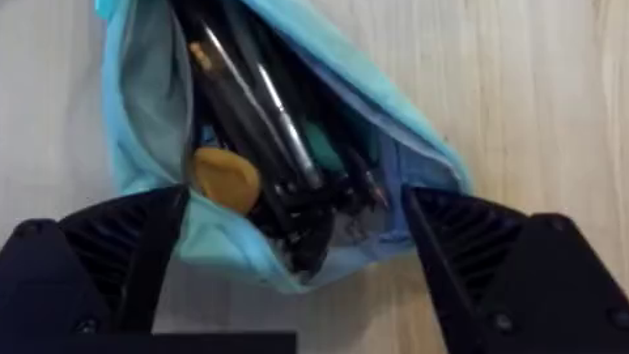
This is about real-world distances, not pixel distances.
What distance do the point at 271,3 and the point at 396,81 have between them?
0.357 feet

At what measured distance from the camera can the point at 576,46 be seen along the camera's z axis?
305 millimetres

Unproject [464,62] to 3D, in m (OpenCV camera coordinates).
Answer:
(0.091, -0.070, 0.293)

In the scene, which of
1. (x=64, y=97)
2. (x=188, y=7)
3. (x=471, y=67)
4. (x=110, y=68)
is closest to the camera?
(x=110, y=68)

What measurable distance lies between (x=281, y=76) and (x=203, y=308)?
0.427 feet

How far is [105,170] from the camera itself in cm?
25.7

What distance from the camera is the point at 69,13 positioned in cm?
26.3

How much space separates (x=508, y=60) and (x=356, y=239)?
0.155 m

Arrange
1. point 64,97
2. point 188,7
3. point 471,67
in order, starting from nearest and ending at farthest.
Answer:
point 188,7
point 64,97
point 471,67

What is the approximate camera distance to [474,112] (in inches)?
11.43

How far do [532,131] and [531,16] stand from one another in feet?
0.243

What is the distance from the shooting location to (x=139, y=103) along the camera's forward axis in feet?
0.699

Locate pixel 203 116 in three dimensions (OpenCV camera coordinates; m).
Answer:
(-0.056, -0.031, 0.239)

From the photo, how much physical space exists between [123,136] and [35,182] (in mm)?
84

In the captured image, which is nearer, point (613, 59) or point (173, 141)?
point (173, 141)

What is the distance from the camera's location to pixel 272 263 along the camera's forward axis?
215 millimetres

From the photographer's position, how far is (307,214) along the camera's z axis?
0.241 m

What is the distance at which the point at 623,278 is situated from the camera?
292 millimetres

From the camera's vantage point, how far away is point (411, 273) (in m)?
0.274

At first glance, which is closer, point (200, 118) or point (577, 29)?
point (200, 118)

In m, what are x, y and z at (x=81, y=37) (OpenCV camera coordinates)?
(-0.133, -0.080, 0.263)

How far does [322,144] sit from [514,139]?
0.126 m

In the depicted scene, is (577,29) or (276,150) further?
(577,29)
